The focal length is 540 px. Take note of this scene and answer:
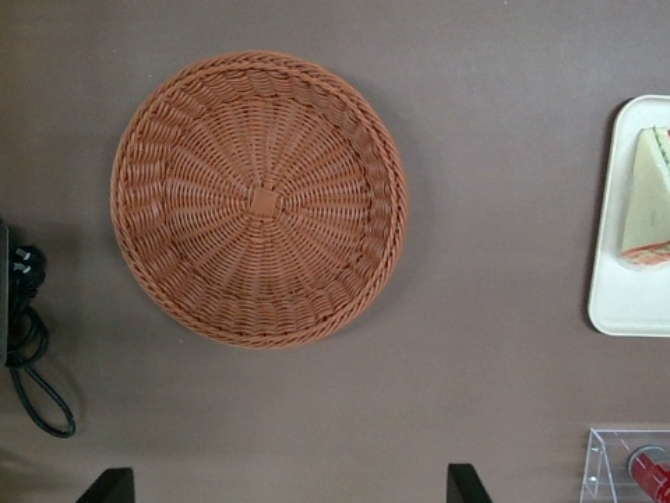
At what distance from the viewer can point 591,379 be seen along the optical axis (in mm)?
622

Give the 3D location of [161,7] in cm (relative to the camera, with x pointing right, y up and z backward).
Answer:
(-17.6, 24.7, -56.4)

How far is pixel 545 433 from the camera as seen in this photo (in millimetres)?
638

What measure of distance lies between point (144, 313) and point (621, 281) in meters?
0.546

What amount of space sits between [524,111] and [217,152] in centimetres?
32.8

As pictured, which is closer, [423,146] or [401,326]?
[423,146]

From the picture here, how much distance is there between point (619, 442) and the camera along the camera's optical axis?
63.6 cm

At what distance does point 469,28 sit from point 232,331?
39.9 cm

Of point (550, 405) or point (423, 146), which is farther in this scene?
point (550, 405)

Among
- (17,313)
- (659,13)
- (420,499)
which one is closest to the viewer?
(659,13)

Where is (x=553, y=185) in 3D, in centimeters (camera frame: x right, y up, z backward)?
(24.0, 7.3, -58.0)

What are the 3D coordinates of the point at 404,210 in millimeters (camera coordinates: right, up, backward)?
(69, 41, -535)

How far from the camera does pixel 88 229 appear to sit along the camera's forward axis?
61.3 cm

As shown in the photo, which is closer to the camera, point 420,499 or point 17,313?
point 17,313

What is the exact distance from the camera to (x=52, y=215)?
611 millimetres

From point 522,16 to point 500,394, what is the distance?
42.1 cm

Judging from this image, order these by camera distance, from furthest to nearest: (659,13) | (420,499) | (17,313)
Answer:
(420,499) > (17,313) > (659,13)

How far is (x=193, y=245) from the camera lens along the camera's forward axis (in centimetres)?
59.2

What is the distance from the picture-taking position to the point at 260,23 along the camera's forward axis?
0.562 meters

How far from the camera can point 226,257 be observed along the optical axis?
59.7 cm

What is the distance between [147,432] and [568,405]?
508mm

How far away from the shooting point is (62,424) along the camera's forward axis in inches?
26.03

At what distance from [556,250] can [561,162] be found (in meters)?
0.098
